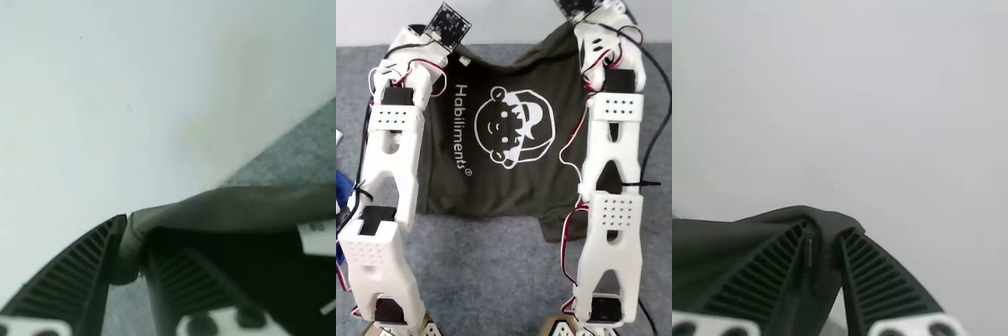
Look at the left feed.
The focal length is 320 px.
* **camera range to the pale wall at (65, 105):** 0.25 meters
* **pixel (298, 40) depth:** 0.27 meters
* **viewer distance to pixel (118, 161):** 0.29 meters
